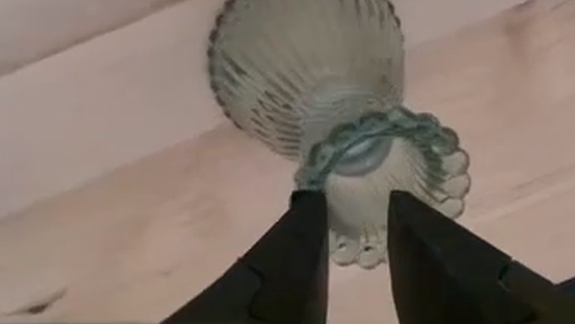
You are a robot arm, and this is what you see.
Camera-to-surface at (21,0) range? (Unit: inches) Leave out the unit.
6.7
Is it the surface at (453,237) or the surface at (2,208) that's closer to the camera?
surface at (453,237)
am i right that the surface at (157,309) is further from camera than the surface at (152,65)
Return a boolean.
true
